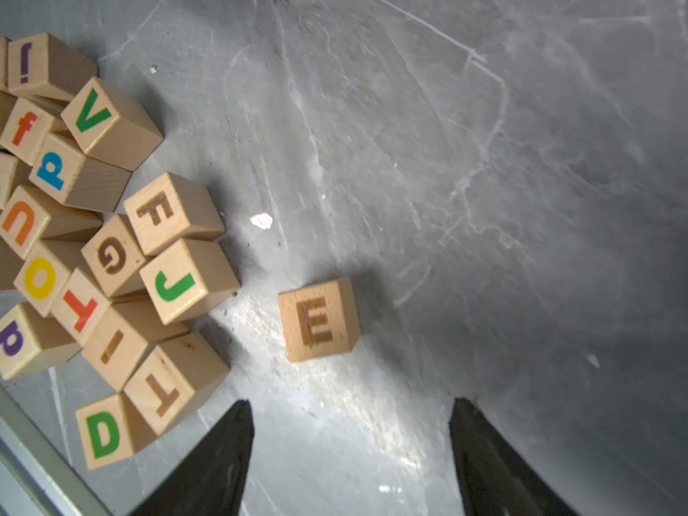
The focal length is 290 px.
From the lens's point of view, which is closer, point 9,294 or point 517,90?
point 517,90

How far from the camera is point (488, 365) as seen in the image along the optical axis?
14.1cm

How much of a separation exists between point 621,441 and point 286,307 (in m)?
0.16

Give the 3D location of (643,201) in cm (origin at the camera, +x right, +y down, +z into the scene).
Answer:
(13.5, -2.4, 13.0)

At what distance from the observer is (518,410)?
0.454ft

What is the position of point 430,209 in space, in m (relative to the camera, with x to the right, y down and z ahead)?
(0.044, -0.023, 0.147)

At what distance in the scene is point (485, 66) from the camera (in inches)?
5.64

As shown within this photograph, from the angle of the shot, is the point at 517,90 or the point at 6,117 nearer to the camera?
the point at 517,90

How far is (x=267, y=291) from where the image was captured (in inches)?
6.42

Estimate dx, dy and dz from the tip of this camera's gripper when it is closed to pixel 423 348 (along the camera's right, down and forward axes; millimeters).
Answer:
(40, -6, 51)

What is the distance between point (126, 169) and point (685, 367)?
302mm

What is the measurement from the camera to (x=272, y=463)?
161mm

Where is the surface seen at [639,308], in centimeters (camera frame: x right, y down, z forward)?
(13.2, 2.1, 13.0)

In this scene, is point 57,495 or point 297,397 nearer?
point 297,397

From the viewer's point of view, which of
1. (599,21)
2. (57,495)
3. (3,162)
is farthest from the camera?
(57,495)

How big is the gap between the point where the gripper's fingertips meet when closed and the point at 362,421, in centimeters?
6.4

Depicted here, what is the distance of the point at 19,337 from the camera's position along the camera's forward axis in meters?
0.16

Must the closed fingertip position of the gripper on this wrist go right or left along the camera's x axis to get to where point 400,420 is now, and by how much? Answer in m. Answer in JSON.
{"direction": "right", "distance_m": 0.028}

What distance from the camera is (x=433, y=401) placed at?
14.6 centimetres

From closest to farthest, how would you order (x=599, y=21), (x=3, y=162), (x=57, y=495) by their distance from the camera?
(x=599, y=21), (x=3, y=162), (x=57, y=495)

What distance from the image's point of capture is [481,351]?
14.2cm

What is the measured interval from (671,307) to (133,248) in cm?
25.3

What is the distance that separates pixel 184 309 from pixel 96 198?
0.09m

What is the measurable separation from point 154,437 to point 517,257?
205mm

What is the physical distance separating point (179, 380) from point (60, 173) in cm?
12.5

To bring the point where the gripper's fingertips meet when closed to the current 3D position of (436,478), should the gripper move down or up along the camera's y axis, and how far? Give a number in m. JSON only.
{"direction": "down", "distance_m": 0.053}

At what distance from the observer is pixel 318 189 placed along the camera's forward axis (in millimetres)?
158
